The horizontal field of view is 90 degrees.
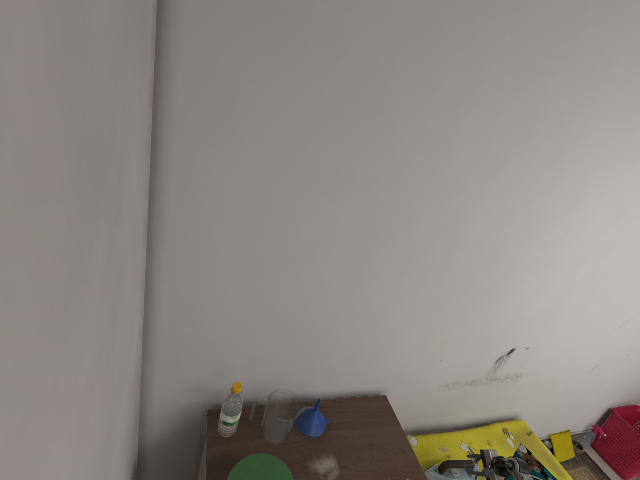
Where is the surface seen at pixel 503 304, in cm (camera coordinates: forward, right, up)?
(133.6, 76.1, -26.8)

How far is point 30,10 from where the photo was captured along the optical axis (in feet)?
0.638

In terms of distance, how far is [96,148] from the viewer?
13.50 inches

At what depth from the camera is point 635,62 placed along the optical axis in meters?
0.924

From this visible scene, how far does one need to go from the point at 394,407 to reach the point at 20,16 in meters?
1.686

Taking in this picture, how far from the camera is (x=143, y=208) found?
0.689 meters

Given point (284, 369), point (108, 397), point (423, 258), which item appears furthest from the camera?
point (284, 369)

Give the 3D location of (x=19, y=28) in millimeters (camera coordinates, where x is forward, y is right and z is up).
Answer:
(186, -173, 122)

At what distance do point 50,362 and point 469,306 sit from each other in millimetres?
1306

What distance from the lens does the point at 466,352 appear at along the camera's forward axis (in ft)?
4.724

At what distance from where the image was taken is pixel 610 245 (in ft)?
4.384

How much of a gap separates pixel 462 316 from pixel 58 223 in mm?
1340

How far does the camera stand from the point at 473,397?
5.486ft

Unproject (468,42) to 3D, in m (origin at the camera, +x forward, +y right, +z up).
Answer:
(0.767, 0.354, 0.471)

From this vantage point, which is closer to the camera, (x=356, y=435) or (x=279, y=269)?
(x=279, y=269)

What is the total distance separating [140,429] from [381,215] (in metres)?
1.095

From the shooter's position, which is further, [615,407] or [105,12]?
[615,407]

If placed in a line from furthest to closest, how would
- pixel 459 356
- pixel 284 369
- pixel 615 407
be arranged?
pixel 615 407, pixel 459 356, pixel 284 369

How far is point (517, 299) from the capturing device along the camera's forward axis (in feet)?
4.414

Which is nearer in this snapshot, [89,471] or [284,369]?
[89,471]

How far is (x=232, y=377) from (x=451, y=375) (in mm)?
1009

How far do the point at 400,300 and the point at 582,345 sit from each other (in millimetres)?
1298

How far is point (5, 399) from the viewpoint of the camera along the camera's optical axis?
0.217m
